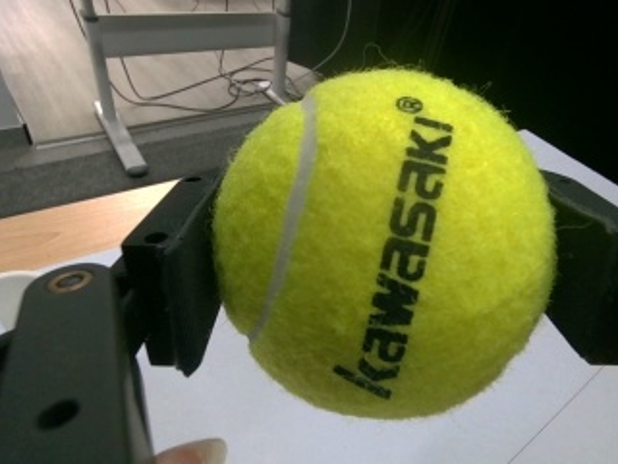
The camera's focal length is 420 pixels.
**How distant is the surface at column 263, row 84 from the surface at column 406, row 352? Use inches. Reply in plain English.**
The distance of the surface at column 406, row 352 from the surface at column 263, row 84 is about 90.1 inches.

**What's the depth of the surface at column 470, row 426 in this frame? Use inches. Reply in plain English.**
The depth of the surface at column 470, row 426 is 10.8 inches.

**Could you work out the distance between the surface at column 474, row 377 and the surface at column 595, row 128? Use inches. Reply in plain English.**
Taking depth into account, the surface at column 474, row 377 and the surface at column 595, row 128 are 53.9 inches apart.

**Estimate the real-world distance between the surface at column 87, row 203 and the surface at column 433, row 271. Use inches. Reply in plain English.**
distance from the surface at column 87, row 203 to the surface at column 433, row 271 is roughly 17.1 inches

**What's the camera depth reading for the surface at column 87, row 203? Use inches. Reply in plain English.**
Measured from the camera, the surface at column 87, row 203 is 16.9 inches away.

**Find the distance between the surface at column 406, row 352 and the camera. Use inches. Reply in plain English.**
The surface at column 406, row 352 is at a depth of 2.8 inches.

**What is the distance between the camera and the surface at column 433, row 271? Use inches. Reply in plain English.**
The depth at the surface at column 433, row 271 is 2.6 inches.

